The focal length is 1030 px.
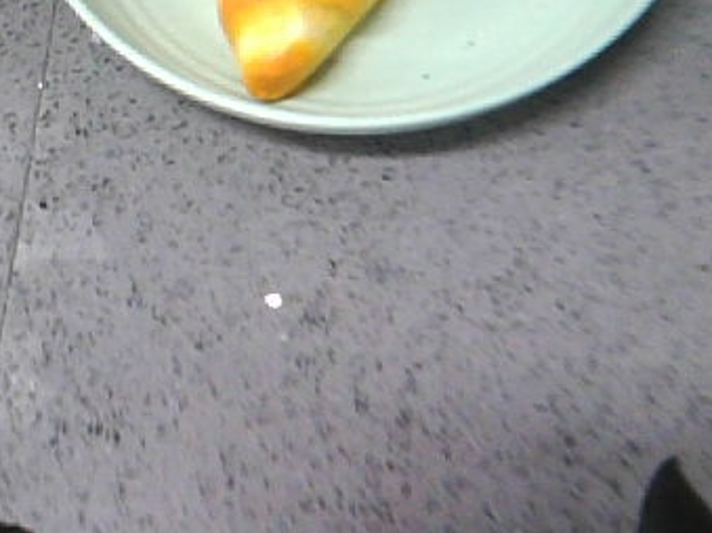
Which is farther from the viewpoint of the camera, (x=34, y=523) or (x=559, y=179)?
(x=559, y=179)

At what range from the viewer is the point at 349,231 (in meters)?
0.284

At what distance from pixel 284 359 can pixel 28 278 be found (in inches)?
2.93

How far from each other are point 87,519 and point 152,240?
7.7 cm

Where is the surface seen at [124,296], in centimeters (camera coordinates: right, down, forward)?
(-6.2, 0.8, 27.7)

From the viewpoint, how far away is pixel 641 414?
26.5cm

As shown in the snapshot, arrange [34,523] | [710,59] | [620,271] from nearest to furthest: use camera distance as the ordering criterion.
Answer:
[34,523]
[620,271]
[710,59]

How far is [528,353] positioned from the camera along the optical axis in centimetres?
27.1

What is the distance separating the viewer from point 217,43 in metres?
0.300

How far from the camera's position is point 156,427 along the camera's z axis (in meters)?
0.263

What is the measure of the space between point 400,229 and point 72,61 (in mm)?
110

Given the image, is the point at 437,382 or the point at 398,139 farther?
the point at 398,139

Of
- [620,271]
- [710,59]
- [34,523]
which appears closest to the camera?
[34,523]

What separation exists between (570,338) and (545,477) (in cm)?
3.7

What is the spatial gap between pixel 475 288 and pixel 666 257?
0.051m

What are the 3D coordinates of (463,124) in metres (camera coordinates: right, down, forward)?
(0.030, -0.040, 0.296)

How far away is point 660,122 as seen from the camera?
0.971 ft

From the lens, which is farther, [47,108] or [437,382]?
[47,108]

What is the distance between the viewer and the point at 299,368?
0.269 meters

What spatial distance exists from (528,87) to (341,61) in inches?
2.28

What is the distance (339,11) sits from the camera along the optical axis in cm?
27.9

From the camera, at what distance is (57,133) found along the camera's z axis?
0.970ft

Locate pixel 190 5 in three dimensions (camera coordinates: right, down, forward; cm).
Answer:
(-4.9, -7.7, 30.5)
